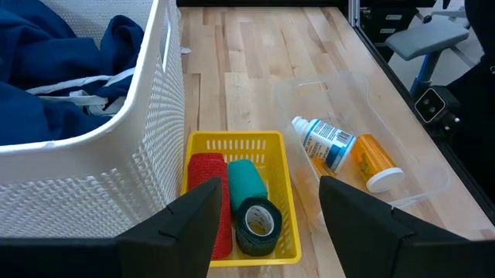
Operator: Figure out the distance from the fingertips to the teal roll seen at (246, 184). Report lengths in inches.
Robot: 6.9 inches
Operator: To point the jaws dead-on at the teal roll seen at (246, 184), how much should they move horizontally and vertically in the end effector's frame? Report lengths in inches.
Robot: 0.6 inches left, then 3.4 inches down
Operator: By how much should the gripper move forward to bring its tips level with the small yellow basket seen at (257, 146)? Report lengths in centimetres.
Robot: 21.3 centimetres
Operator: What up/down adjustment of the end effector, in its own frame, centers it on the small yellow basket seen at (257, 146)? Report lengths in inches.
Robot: 2.5 inches down
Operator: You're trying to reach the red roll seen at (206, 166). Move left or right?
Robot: left
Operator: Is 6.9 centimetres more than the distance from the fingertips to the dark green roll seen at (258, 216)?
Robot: no
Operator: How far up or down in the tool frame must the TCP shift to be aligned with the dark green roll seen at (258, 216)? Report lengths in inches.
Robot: 4.2 inches down
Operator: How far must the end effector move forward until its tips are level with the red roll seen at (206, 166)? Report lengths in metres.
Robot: 0.146 metres
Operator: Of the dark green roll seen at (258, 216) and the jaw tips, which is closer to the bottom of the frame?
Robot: the dark green roll seen at (258, 216)
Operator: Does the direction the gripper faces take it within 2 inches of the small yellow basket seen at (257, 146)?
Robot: no
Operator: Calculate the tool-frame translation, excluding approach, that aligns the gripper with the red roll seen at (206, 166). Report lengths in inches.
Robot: 2.2 inches left, then 2.4 inches down
